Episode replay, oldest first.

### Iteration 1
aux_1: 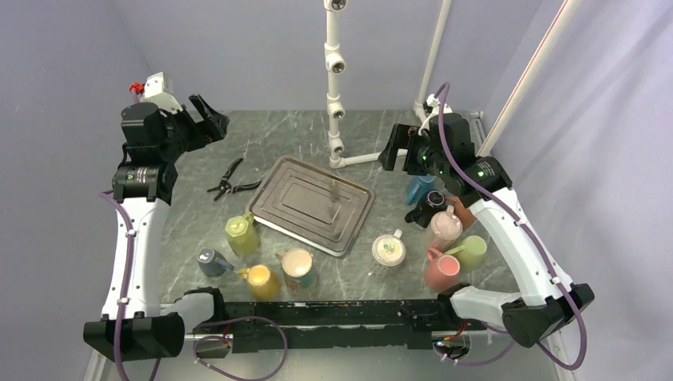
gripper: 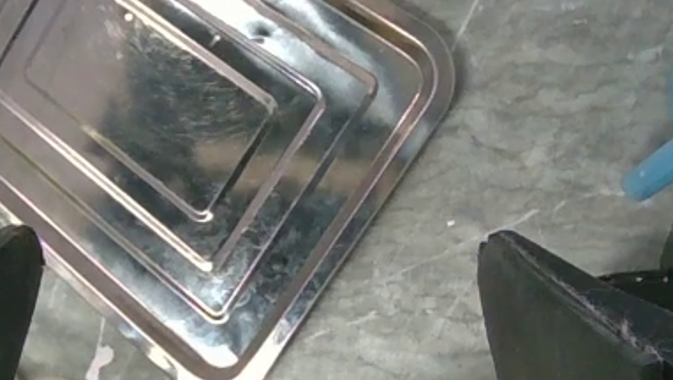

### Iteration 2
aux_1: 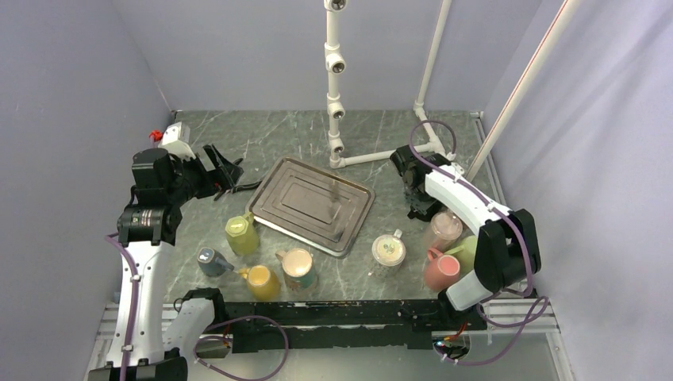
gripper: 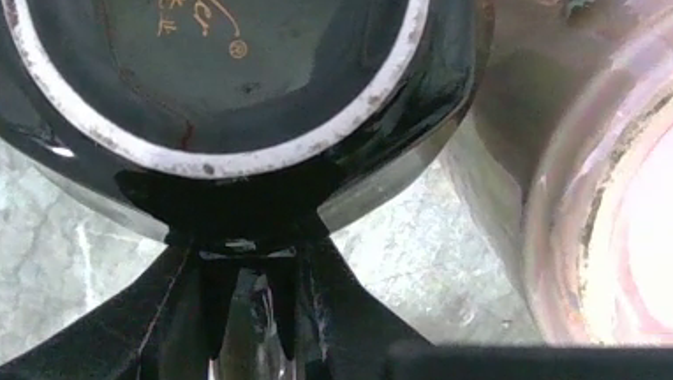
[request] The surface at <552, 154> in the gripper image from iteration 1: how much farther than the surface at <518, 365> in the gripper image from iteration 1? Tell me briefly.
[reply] Around 28.8 cm deeper.
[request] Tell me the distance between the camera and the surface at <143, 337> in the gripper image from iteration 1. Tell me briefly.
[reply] Depth: 47.5 cm.
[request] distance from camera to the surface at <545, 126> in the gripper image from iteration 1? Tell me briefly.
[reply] I'd say 41.8 cm.
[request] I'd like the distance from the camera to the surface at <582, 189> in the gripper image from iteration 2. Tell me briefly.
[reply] Close to 12.1 cm.
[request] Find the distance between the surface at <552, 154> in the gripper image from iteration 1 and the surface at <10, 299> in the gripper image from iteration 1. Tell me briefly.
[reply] I get 33.4 cm.
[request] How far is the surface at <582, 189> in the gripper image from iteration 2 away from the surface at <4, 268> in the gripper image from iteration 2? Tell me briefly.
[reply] Around 19.3 cm, point to point.
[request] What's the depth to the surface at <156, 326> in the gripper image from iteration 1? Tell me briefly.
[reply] It's about 47.9 cm away.
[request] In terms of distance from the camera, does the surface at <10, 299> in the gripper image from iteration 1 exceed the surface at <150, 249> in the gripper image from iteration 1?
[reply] No.
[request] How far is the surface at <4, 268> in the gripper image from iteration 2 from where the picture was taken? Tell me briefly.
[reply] I'd estimate 24.4 cm.
